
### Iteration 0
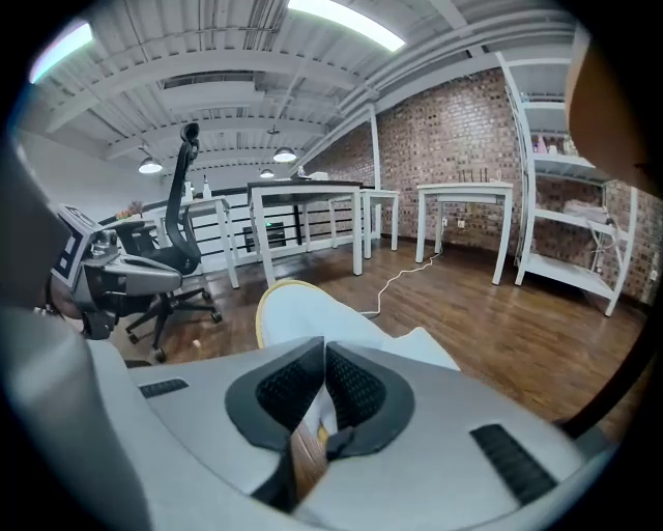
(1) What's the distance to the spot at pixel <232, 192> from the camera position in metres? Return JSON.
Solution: {"value_m": 1.68}
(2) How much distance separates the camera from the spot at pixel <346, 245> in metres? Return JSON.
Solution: {"value_m": 2.46}
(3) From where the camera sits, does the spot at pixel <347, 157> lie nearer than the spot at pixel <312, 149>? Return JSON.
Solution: {"value": true}

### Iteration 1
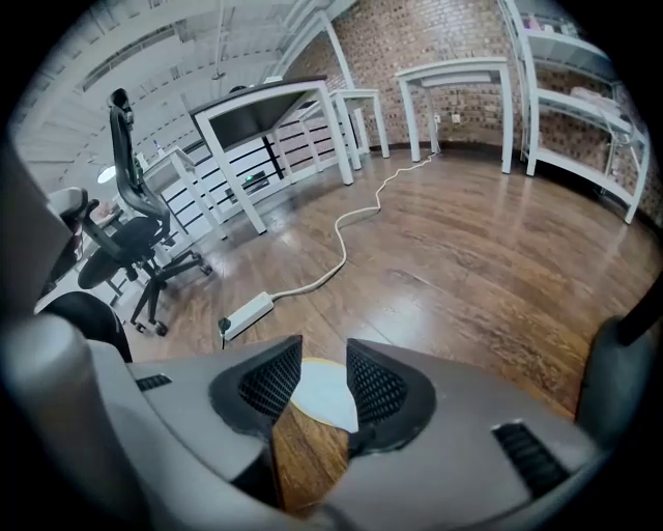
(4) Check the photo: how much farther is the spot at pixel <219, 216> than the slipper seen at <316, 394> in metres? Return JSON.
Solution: {"value_m": 1.36}
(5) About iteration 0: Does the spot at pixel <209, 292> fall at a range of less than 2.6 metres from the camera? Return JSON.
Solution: {"value": true}
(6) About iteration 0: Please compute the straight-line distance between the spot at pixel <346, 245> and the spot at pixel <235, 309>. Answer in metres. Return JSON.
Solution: {"value_m": 1.87}
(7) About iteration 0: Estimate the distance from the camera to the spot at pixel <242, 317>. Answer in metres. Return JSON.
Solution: {"value_m": 0.84}
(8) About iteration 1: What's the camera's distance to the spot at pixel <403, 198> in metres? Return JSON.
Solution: {"value_m": 0.69}
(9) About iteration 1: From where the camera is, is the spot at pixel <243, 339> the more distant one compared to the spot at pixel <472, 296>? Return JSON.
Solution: {"value": true}
